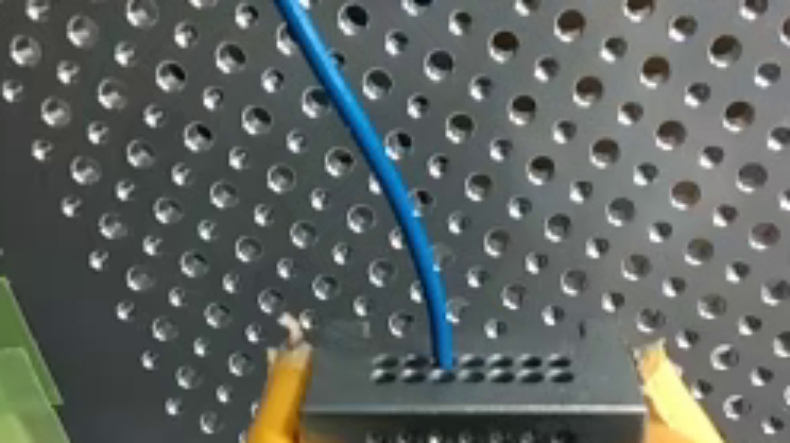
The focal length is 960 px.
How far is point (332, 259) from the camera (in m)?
0.32
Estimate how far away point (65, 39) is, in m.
0.29
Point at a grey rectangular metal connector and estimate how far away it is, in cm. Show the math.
Position in the image: (514, 419)
Endpoints: (304, 403), (641, 403)
Size in the image = 641 - 304 = 337 px
Real size ≈ 4.0 cm
Depth = focal length · real size / size in the image = 960 · 4.0 / 337 = 11.4 cm
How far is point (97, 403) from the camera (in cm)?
34.7
